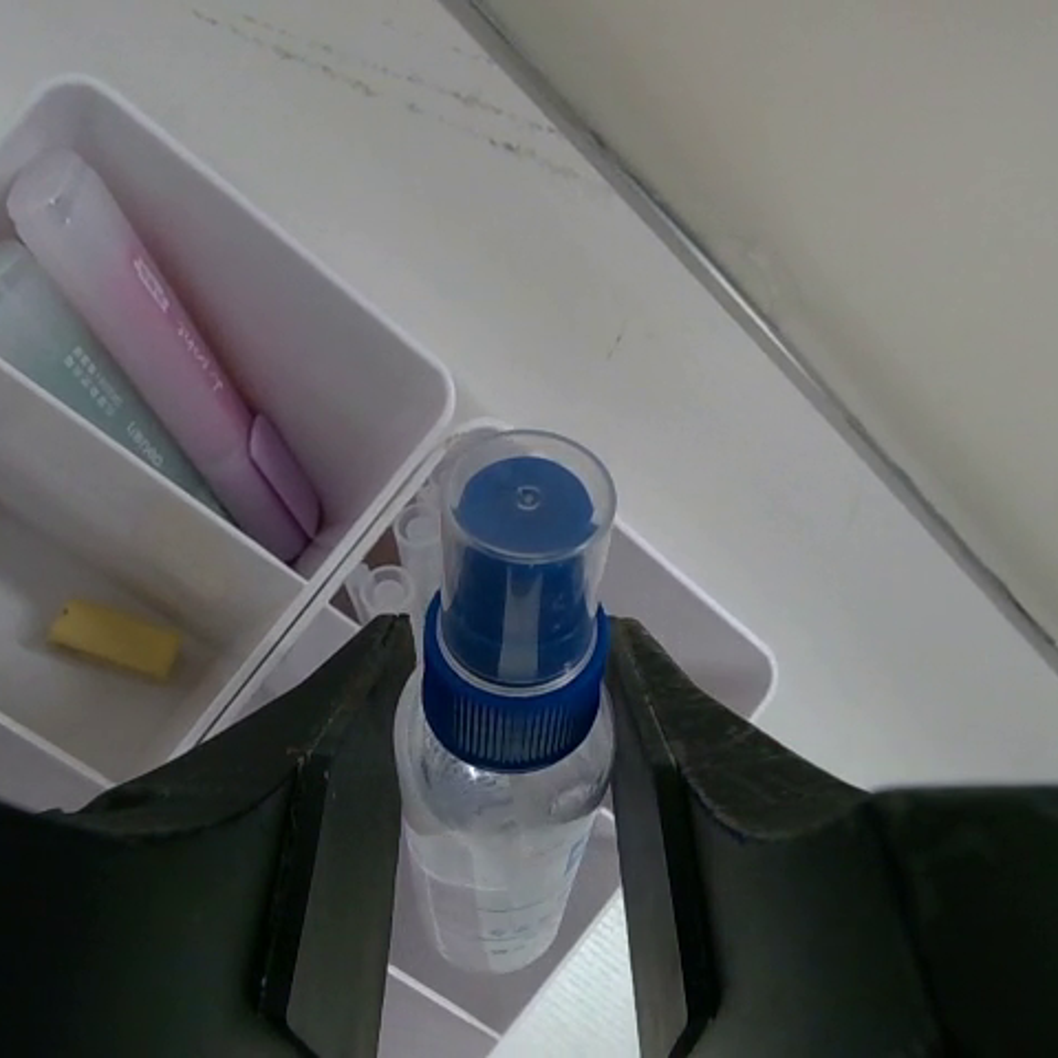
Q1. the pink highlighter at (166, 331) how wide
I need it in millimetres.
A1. 18 millimetres

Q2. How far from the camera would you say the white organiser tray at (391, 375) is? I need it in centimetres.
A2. 18.4 centimetres

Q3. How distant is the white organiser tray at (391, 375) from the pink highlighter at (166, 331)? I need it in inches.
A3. 2.0 inches

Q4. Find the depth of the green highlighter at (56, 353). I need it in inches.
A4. 6.9 inches

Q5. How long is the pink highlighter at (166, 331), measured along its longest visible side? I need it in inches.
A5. 4.4 inches

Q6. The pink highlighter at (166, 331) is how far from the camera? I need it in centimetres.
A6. 18.8 centimetres

